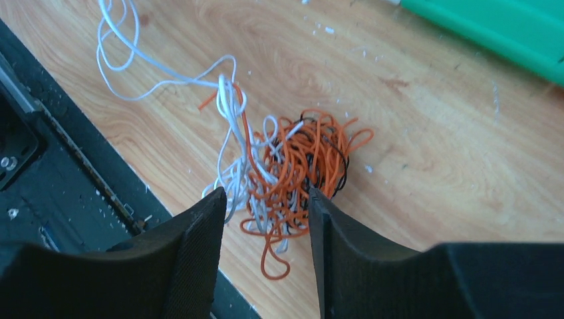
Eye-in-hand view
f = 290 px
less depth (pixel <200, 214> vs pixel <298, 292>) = pixel <200, 214>
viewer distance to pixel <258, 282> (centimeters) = 21.8
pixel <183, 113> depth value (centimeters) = 26.6
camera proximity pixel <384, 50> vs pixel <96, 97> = pixel <384, 50>
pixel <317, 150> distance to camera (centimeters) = 18.9
